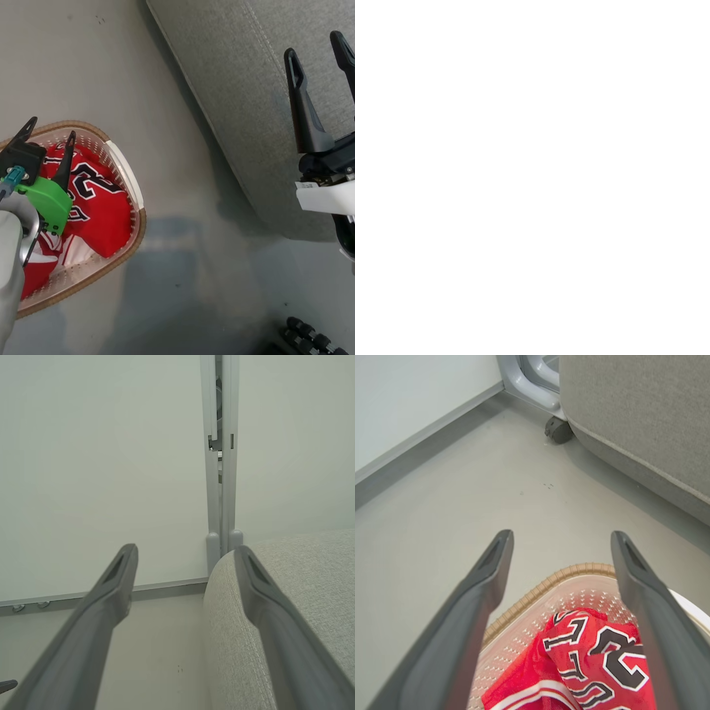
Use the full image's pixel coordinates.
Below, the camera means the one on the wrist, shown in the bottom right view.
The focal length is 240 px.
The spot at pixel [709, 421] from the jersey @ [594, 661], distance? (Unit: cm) 26.4 cm
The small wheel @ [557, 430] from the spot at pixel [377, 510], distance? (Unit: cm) 40.2 cm
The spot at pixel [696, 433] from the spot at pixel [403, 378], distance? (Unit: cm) 45.8 cm
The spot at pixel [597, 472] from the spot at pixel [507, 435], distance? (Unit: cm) 23.1 cm
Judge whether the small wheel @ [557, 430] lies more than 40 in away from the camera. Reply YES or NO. NO
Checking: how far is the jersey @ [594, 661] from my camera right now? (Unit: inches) 8.5 in
